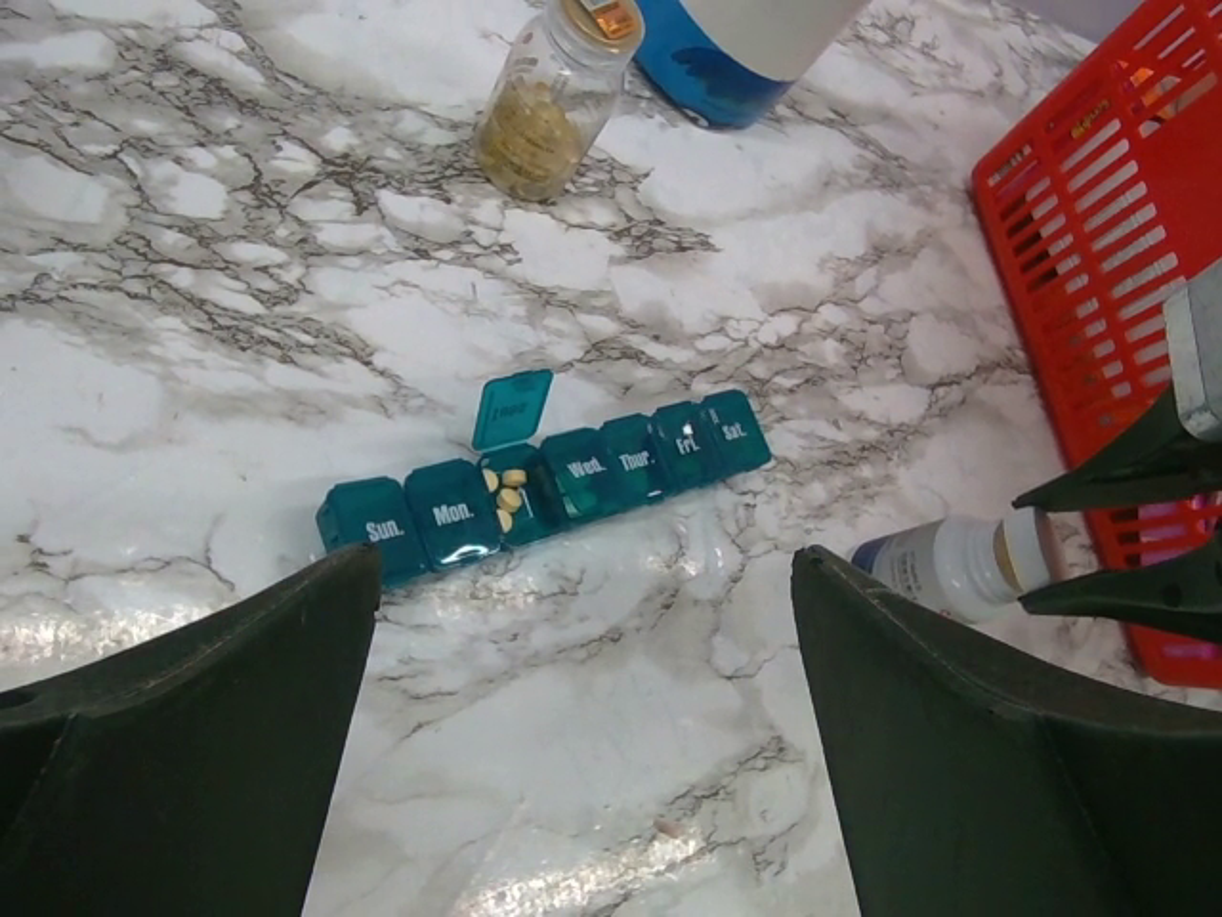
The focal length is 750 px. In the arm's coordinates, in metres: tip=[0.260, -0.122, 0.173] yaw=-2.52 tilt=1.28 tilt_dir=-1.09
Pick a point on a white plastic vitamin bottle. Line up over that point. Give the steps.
White plastic vitamin bottle: at (961, 564)
Spot straight below the gripper: (414, 655)
Offset right in the picture ≈ 0.215 m
Offset up in the picture ≈ 0.042 m
Picture right, in the arm's axes = (cos(yaw), sin(yaw)) = (cos(-2.52), sin(-2.52)) = (-0.813, -0.582)
Picture up, in the arm's axes = (-sin(yaw), cos(yaw)) = (0.582, -0.813)
Move = offset right · picture right + offset up · picture up = 0.215 · (-0.813, -0.582) + 0.042 · (0.582, -0.813) = (-0.150, -0.159) m
Goal = tip + move = (0.260, -0.122) + (-0.150, -0.159) = (0.110, -0.281) m
Length of the move = √((-0.150)² + (-0.159)²) = 0.219 m
Lined up before the move (within 0.02 m)? 0.219 ≥ 0.02, so no
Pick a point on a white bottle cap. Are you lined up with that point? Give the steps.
White bottle cap: at (1033, 545)
Spot straight below the gripper: (414, 655)
Offset right in the picture ≈ 0.224 m
Offset up in the picture ≈ 0.045 m
Picture right, in the arm's axes = (cos(yaw), sin(yaw)) = (cos(-2.52), sin(-2.52)) = (-0.813, -0.582)
Picture up, in the arm's axes = (-sin(yaw), cos(yaw)) = (0.582, -0.813)
Move = offset right · picture right + offset up · picture up = 0.224 · (-0.813, -0.582) + 0.045 · (0.582, -0.813) = (-0.156, -0.167) m
Goal = tip + move = (0.260, -0.122) + (-0.156, -0.167) = (0.104, -0.289) m
Length of the move = √((-0.156)² + (-0.167)²) = 0.229 m
Lined up (within 0.02 m)? 0.229 ≥ 0.02, so no
